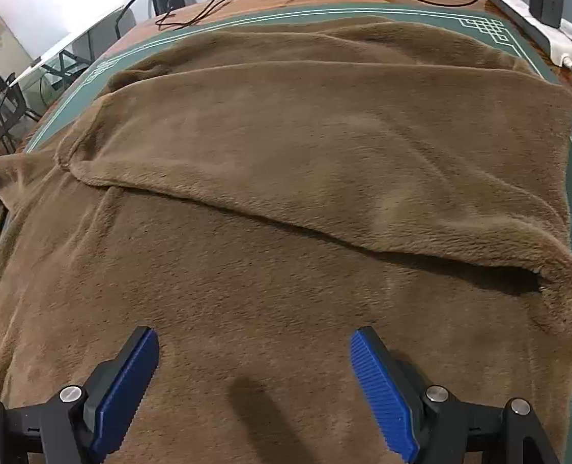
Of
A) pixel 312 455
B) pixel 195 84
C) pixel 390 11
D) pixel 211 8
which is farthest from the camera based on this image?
pixel 211 8

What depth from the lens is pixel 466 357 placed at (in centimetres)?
11.8

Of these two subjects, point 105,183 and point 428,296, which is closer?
point 428,296

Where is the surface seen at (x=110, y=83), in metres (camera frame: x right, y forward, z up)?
(-0.209, 0.309, 0.187)

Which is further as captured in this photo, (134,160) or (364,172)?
(134,160)

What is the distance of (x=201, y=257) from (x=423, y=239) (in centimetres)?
11.9

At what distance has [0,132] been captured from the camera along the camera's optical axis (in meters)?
1.882

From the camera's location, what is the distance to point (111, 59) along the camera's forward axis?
490 mm

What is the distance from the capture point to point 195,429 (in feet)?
0.408

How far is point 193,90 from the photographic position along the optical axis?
251 millimetres

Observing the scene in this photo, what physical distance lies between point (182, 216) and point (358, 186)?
111mm

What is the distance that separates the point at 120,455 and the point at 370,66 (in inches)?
11.85

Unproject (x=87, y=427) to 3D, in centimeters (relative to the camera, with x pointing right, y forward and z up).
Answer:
(-4.8, 5.5, -4.9)

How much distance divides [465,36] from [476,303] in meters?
0.235

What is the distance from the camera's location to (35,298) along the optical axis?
7.40 inches

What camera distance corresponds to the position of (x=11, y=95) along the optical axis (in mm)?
1691

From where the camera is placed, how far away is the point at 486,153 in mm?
153

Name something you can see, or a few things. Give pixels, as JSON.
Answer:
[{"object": "white power strip", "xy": [535, 26]}]
